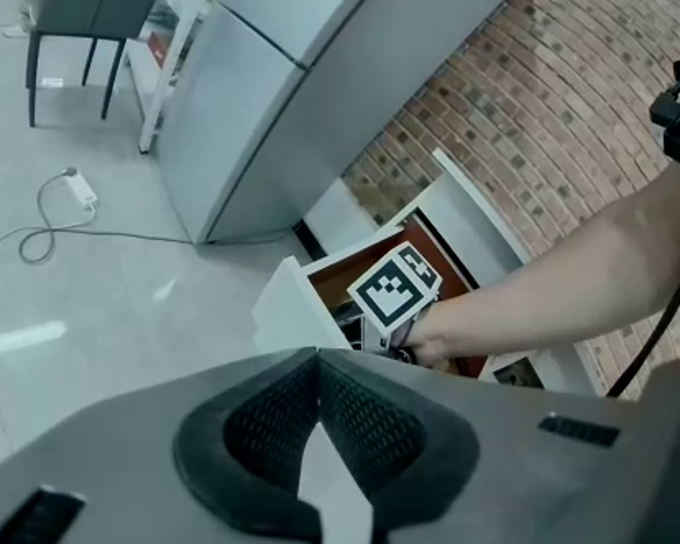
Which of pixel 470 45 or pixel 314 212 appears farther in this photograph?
pixel 314 212

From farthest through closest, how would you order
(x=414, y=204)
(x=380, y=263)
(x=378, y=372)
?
(x=414, y=204) > (x=380, y=263) > (x=378, y=372)

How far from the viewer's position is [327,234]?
1.134 metres

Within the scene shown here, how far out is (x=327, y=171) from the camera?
91.2cm

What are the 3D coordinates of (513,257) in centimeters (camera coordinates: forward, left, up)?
(33.4, -25.6, 1.4)

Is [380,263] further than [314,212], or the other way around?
[314,212]

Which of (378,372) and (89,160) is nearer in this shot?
(378,372)

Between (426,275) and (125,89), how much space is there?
1713mm

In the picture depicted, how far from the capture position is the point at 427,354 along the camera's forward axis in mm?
287

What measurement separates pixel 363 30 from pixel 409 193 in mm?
625

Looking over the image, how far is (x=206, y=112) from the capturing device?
55.6 cm

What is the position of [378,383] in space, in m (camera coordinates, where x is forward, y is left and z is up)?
(0.077, -0.012, -0.035)

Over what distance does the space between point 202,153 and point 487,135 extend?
94.6 cm

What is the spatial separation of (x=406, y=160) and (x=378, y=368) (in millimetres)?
969

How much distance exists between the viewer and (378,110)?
721mm

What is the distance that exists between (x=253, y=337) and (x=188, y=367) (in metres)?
0.232

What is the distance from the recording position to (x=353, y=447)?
85mm

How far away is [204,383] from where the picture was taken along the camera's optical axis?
0.069 metres

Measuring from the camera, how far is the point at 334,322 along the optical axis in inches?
9.16

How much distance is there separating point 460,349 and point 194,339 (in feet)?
2.244

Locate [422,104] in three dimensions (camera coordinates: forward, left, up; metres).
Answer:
(0.796, -0.333, 0.625)

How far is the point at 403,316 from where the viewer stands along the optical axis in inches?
10.23

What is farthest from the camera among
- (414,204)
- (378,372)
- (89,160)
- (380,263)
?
(89,160)
